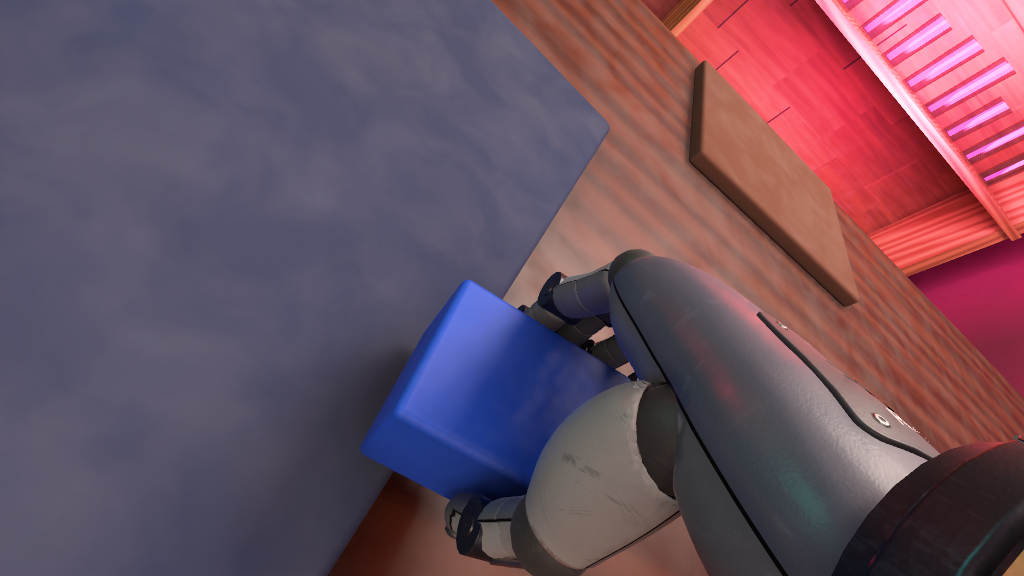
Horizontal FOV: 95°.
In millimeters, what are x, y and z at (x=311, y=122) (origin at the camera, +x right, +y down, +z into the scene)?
(-101, -83, 238)

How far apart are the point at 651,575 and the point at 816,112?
92.31 inches

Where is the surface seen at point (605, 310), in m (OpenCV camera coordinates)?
(0.031, 0.007, 0.157)

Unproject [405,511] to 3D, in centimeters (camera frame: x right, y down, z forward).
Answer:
(-4.8, 10.0, 21.2)

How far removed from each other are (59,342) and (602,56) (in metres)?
0.55

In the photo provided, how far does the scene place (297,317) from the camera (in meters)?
0.19

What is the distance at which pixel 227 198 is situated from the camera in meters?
0.20

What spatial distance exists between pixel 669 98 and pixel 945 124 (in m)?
2.10

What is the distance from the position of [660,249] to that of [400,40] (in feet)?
0.91

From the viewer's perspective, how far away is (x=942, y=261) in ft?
6.74

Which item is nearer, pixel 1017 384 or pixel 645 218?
pixel 645 218

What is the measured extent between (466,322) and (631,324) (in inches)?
2.68

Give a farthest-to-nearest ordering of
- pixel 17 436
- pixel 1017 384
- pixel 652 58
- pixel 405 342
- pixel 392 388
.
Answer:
pixel 1017 384, pixel 652 58, pixel 405 342, pixel 392 388, pixel 17 436

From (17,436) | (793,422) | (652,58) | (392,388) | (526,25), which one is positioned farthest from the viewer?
(652,58)

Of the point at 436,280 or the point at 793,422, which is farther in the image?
the point at 436,280

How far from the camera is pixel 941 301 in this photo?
7.126ft

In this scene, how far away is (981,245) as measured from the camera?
1.96m

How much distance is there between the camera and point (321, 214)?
21.9 centimetres

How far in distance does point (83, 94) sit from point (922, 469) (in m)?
0.27

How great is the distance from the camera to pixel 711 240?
505mm

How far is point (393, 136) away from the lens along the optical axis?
0.874 feet

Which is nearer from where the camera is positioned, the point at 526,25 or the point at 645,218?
the point at 645,218

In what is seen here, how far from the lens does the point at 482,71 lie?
345mm
